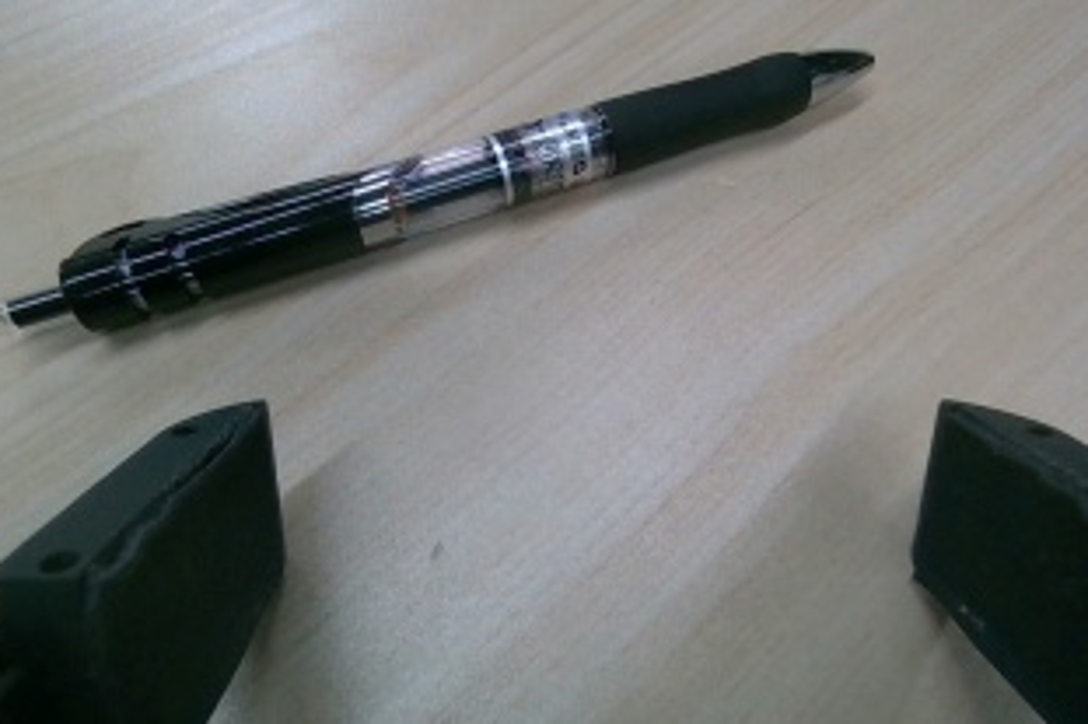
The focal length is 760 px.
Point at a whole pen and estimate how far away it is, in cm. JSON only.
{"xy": [173, 260], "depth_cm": 11.5}
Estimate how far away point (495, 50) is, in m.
0.151
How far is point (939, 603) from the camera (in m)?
0.100
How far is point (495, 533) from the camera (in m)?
0.105
